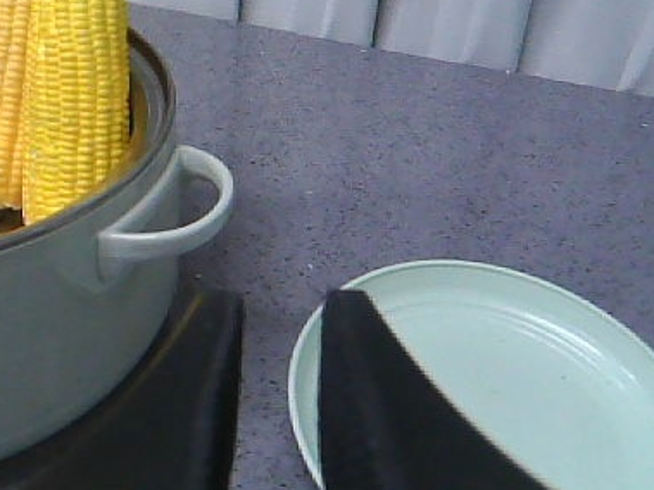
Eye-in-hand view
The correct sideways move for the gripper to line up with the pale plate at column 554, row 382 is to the right.
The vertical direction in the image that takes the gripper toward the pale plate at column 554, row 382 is down.
